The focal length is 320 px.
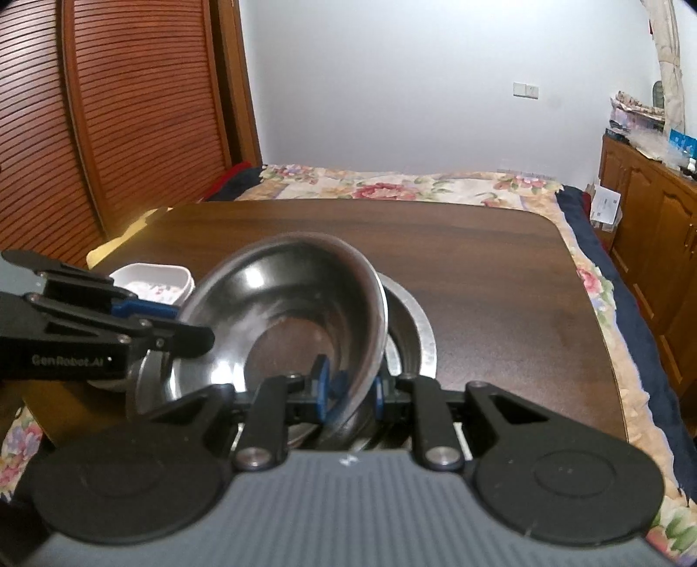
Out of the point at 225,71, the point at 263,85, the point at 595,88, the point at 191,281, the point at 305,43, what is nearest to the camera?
the point at 191,281

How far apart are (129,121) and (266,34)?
1.587 m

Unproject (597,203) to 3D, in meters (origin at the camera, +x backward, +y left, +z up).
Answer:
(-1.461, -1.462, 0.503)

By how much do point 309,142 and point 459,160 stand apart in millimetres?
1072

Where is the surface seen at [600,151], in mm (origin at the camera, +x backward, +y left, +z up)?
(-1517, -1647, 903)

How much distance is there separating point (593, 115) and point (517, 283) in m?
2.103

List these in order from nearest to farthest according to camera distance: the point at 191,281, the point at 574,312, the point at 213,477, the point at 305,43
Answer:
the point at 213,477 → the point at 574,312 → the point at 191,281 → the point at 305,43

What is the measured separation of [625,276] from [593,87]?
120.4 centimetres

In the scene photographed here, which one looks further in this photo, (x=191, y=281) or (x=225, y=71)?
(x=225, y=71)

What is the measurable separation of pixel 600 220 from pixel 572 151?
52.3cm

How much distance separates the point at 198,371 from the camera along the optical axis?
0.539 feet

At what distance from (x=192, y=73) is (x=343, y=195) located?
848 millimetres

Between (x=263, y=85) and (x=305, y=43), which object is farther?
(x=263, y=85)

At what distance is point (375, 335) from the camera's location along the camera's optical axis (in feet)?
0.399

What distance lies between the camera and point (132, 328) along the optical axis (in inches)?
5.23

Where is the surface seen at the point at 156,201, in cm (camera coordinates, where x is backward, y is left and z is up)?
(-100.6, 72.1, 31.8)

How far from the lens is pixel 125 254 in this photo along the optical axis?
431 mm

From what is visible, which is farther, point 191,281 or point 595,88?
point 595,88

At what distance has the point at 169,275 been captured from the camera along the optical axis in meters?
0.292

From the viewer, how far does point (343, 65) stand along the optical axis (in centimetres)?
178.0

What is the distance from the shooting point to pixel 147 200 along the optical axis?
96.3cm

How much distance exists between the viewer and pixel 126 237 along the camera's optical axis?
0.623 meters

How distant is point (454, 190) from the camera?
1.214m
